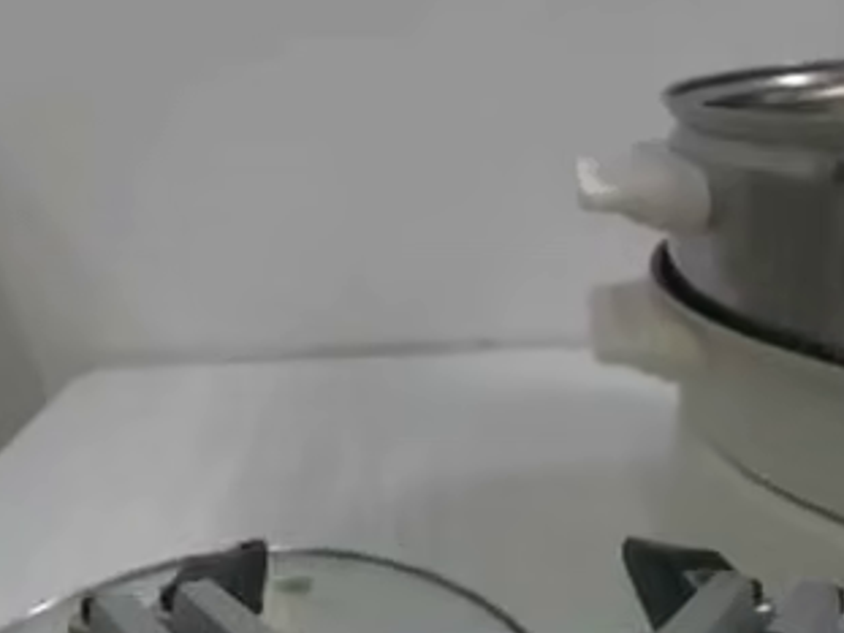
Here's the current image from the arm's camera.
Would a 7.9 centimetres slot accommodate the handle at [644, 186] widthwise? Write 1 for yes and 0 for no. -> 1
Depth to the handle at [644, 186], please. Give it in centimetres. Tell me briefly. -> Roughly 32.6 centimetres.
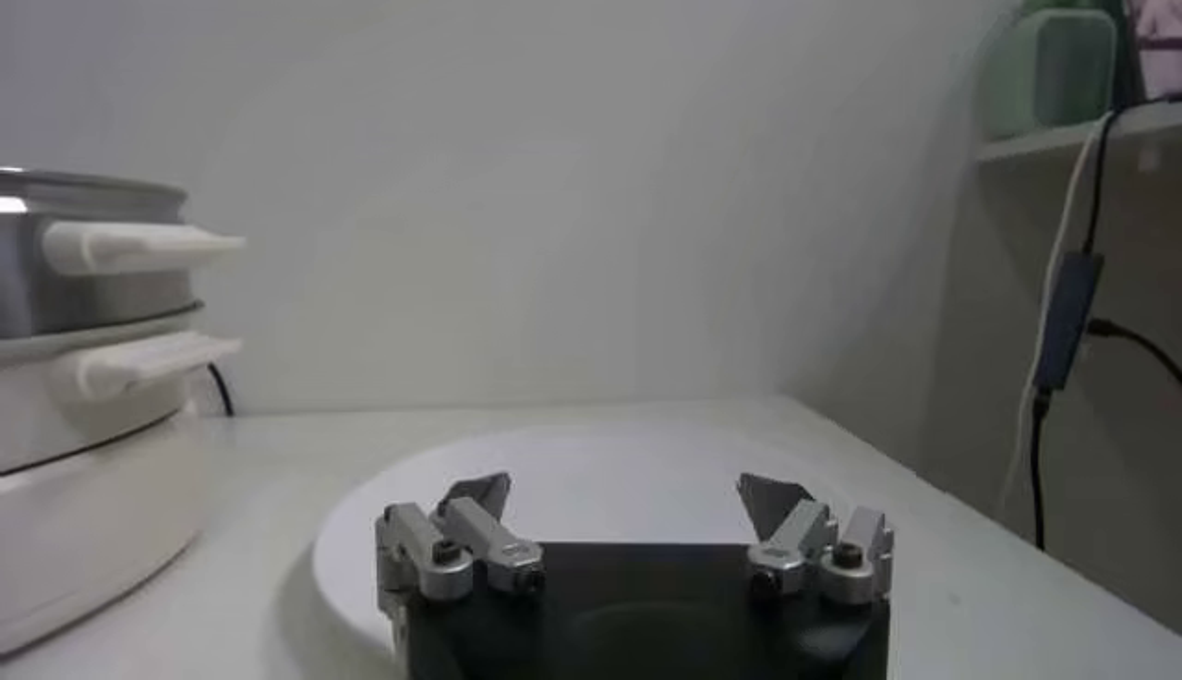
Depth to the handle at [87, 248], please. Give it in centimetres. Tell me briefly. -> Roughly 28.0 centimetres.
